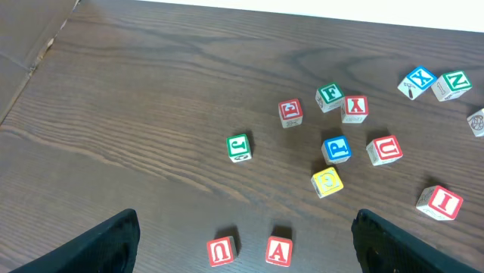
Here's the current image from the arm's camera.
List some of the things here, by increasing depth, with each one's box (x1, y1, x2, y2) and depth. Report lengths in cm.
1. white letter block: [416, 186, 463, 221], 29.3 cm
2. red letter block: [265, 236, 293, 267], 30.3 cm
3. red letter block: [206, 237, 236, 267], 31.3 cm
4. yellow letter block: [311, 167, 343, 199], 32.1 cm
5. white letter block: [367, 136, 403, 166], 32.4 cm
6. white letter block: [432, 71, 473, 102], 33.9 cm
7. white letter block: [398, 66, 437, 100], 34.8 cm
8. white letter block: [341, 96, 369, 124], 34.8 cm
9. green letter block: [227, 134, 252, 162], 35.7 cm

